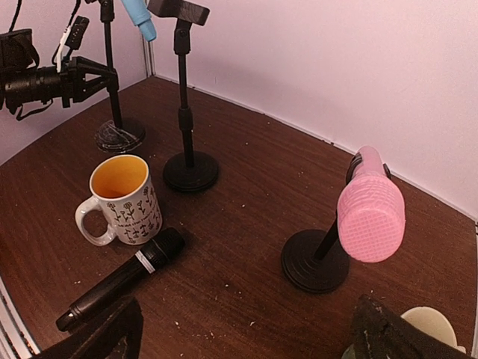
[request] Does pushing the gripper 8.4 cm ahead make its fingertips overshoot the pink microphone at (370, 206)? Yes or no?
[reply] Yes.
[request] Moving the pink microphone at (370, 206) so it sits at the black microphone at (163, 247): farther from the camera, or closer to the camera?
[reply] farther
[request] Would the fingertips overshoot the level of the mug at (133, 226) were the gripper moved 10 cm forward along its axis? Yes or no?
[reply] No.
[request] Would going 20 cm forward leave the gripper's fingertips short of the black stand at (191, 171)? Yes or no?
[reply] Yes.
